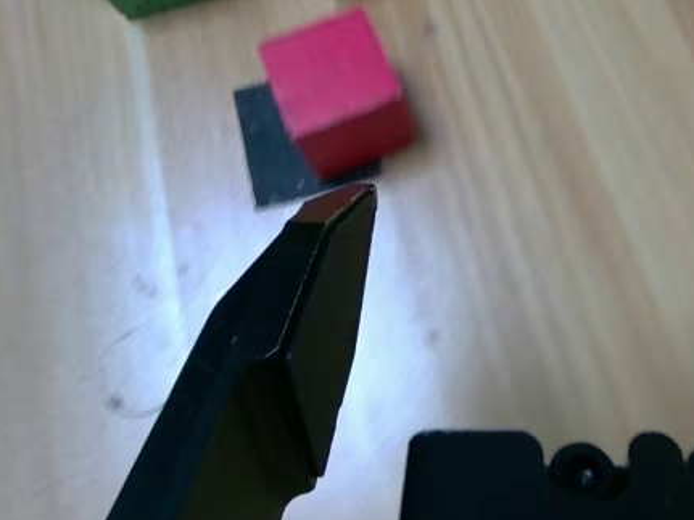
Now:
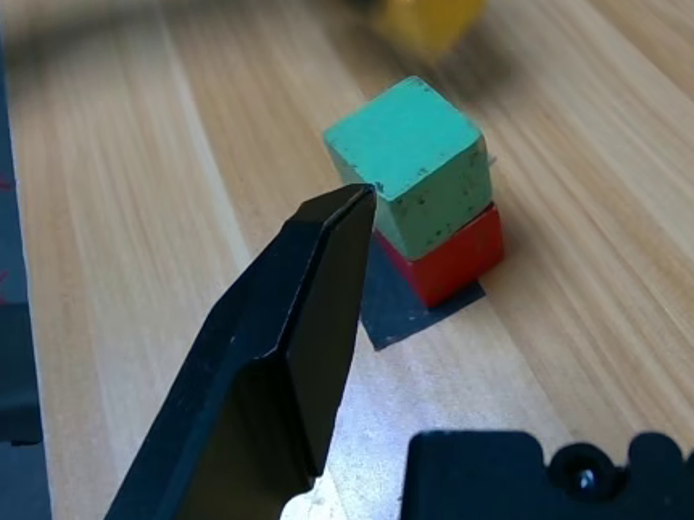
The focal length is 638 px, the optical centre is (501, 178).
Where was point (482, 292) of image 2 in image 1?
[379, 172]
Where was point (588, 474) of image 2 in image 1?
on the gripper
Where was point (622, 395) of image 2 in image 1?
[491, 311]
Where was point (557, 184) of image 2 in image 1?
[494, 71]
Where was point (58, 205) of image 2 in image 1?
out of view
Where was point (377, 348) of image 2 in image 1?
[258, 203]
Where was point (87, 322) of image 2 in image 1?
out of view
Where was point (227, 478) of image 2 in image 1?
on the gripper
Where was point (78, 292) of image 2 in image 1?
out of view
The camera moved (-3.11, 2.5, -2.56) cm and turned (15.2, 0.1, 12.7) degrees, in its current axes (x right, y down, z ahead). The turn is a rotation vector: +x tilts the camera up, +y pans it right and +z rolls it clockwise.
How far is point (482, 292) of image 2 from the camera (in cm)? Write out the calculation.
Match in image 1: (379, 172)
Lens distortion: small
Without the rotation = (379, 172) rotated by (-15.2, -0.1, -12.7) degrees = (394, 372)
Shift in x = 394 - 482 = -88 px
Pixels from centre = 394 - 501 = -107 px
Depth = (focal length * move right - pixels from centre * move ahead) / shift = (638 * (-3.11) - (-107) * (-2.56)) / (-88) = (-1984.18 - 273.92) / (-88) = -2258.1 / (-88) = 25.7 cm
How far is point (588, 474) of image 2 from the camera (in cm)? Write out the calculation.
Match in image 1: it moves with the camera, so can't triangulate
Depth by eye ~ 6.1 cm
